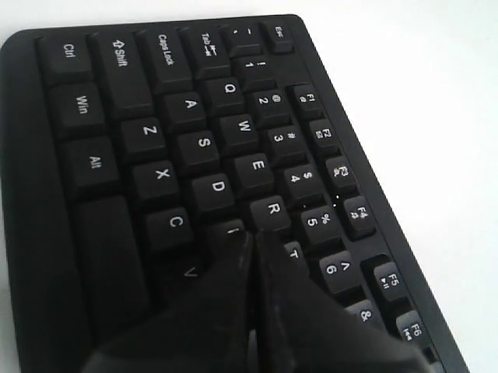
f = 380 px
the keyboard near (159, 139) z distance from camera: 14.6 centimeters
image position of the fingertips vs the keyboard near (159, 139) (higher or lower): lower
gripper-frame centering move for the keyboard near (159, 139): left 3.5 centimeters; up 3.4 centimeters
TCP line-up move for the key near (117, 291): left 4.3 centimeters; down 0.5 centimeters
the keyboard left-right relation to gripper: left
